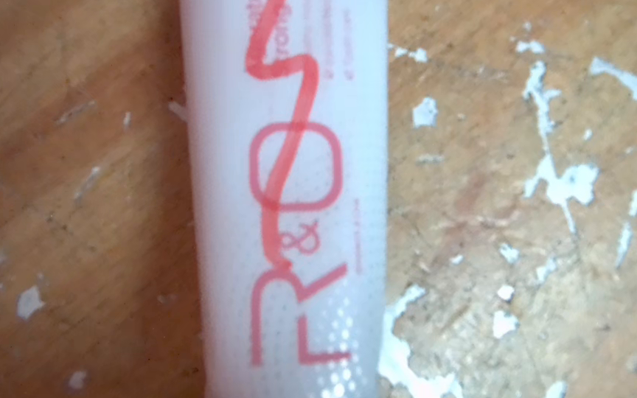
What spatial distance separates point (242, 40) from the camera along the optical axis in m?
0.082

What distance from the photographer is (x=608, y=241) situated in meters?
0.115

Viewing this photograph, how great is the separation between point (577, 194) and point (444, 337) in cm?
4.2

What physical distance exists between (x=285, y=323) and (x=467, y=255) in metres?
0.045

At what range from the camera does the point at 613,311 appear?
0.116 metres

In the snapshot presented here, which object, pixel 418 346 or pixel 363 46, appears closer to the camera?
pixel 363 46

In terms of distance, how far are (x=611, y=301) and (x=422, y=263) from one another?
0.144ft

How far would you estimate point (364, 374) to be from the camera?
0.091 m

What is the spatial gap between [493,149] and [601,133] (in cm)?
2.6

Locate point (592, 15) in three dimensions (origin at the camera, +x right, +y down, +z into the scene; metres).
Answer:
(0.061, -0.039, 0.113)

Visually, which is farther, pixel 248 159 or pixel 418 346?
pixel 418 346

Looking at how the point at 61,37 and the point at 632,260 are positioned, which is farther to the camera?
the point at 632,260

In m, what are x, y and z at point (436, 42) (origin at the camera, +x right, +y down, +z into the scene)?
(0.025, -0.032, 0.107)

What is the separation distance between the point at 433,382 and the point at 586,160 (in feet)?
0.186

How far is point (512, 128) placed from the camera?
0.362 ft

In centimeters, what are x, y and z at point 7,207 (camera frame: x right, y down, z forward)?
(-6.1, 0.1, 9.3)

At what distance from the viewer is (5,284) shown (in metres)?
0.094

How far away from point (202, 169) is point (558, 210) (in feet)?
0.255

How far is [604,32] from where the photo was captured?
0.113 meters

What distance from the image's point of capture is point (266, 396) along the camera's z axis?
3.39 inches

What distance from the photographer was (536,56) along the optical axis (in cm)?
11.1
